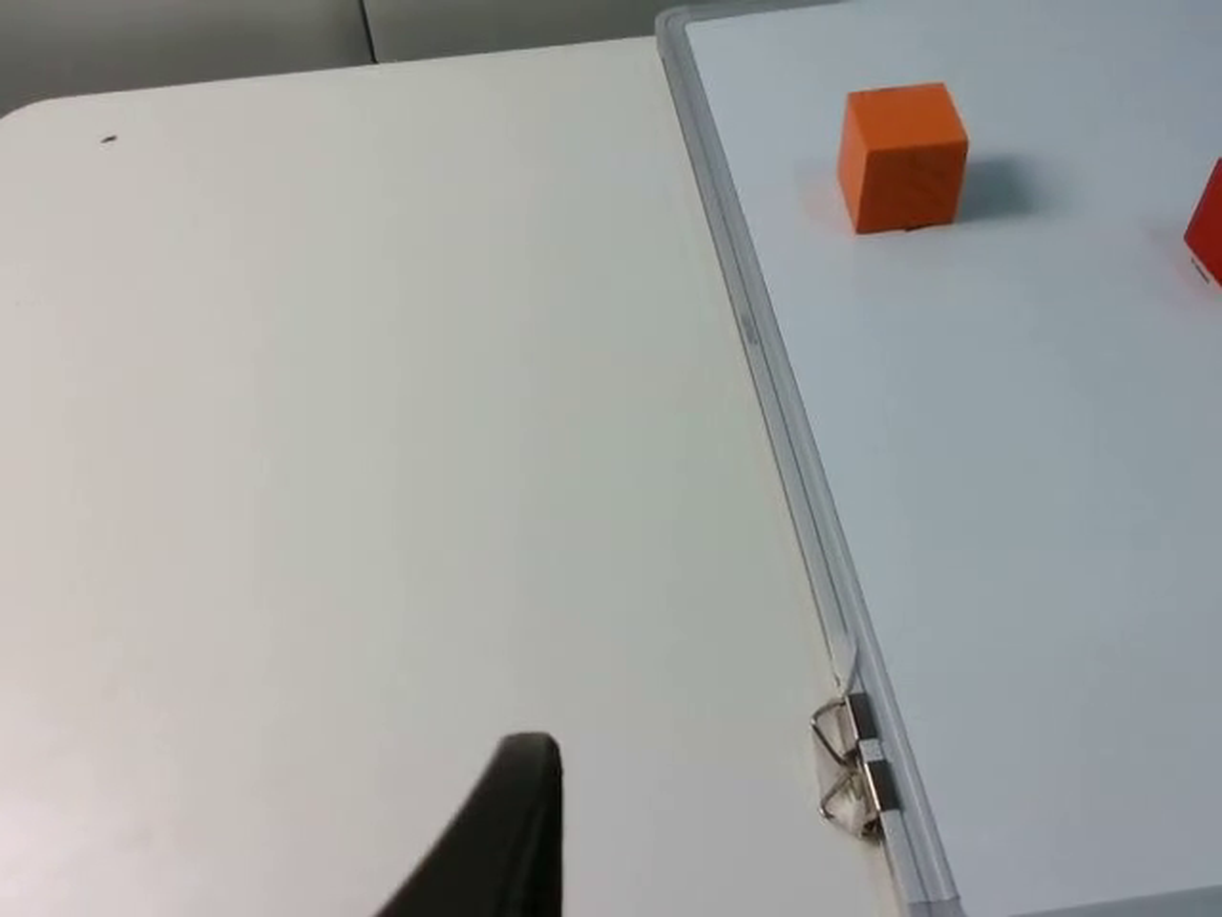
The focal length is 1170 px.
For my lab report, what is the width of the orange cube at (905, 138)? 2.5 inches.
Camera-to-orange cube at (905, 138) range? 21.9 inches.
